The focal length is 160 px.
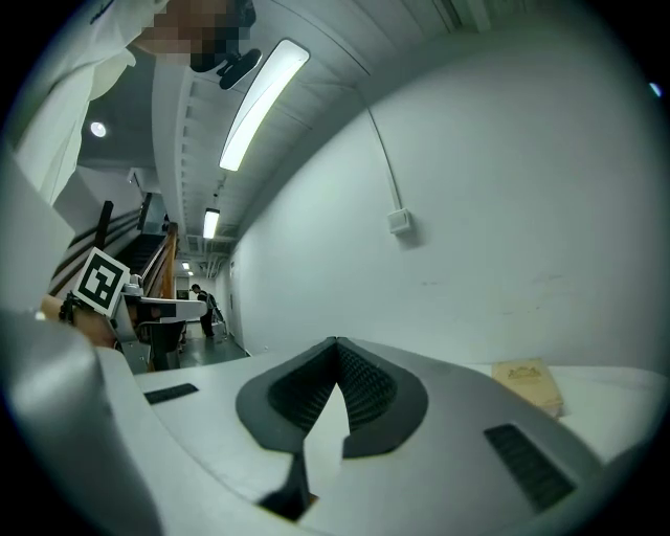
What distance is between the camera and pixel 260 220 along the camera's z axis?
2066mm

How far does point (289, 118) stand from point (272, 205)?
0.964 meters

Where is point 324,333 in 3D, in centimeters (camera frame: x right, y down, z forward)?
(-9.7, 47.4, 98.1)

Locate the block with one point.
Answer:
[529, 384]

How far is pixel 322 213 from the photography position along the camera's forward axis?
105.9 centimetres

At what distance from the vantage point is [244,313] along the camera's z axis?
98.98 inches

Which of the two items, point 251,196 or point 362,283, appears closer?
point 362,283

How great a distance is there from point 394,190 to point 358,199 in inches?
8.58

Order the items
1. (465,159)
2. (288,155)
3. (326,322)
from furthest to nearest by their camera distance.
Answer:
(288,155)
(326,322)
(465,159)

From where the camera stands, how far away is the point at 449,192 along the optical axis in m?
0.516

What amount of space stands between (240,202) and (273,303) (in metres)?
2.027

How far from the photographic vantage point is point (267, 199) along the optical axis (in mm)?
1937

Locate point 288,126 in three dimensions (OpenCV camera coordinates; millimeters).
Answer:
(-503, -1348, 1253)

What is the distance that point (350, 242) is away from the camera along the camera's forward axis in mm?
872

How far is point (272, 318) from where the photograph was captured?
1.588 metres

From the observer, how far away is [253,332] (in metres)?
2.101

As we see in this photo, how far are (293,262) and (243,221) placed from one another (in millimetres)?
2402

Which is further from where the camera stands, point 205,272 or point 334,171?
point 205,272
